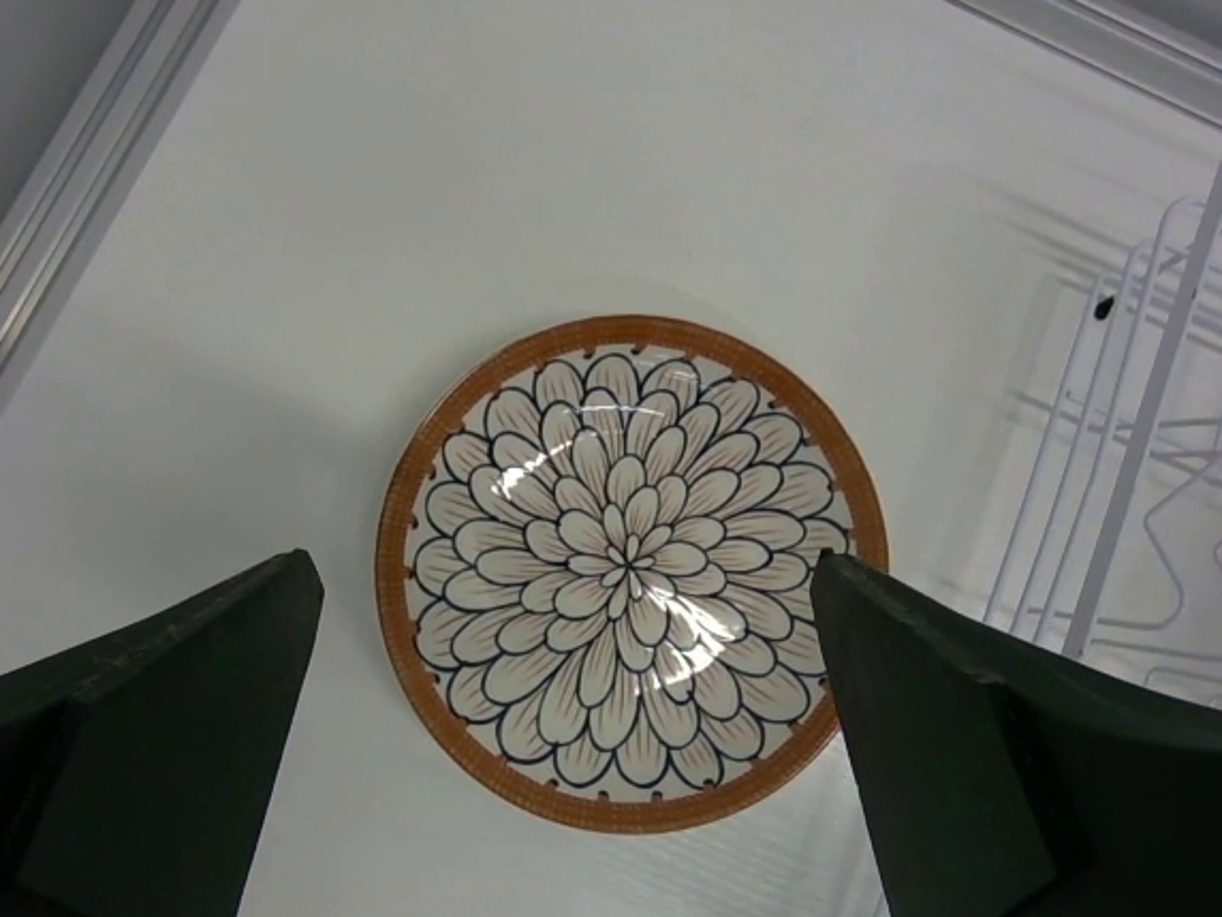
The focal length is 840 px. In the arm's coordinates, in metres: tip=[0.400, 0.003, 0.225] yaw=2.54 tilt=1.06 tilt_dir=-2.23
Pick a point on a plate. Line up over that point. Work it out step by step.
Plate: at (633, 571)
Spot straight below the gripper: (532, 602)
Gap right in the image: about 0.042 m
Gap up in the image: about 0.013 m
Image right, in the arm's axes = (cos(yaw), sin(yaw)) = (cos(2.54), sin(2.54)) = (-0.824, 0.566)
Image up, in the arm's axes = (-sin(yaw), cos(yaw)) = (-0.566, -0.824)
Move = gap right * image right + gap up * image up = 0.042 * (-0.824, 0.566) + 0.013 * (-0.566, -0.824) = (-0.042, 0.013) m
Target = tip + move = (0.400, 0.003) + (-0.042, 0.013) = (0.358, 0.016) m
Length of the move = sqrt((-0.042)^2 + 0.013^2) = 0.044 m
Lined up before moving (within 0.02 m)? 0.044 >= 0.02, so no
